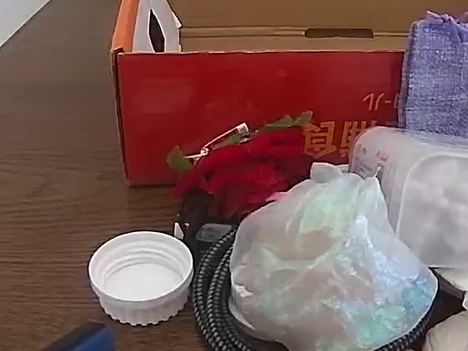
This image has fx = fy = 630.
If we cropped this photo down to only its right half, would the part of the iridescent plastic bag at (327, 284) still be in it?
yes
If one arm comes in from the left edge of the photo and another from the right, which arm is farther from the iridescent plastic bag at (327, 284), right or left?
left
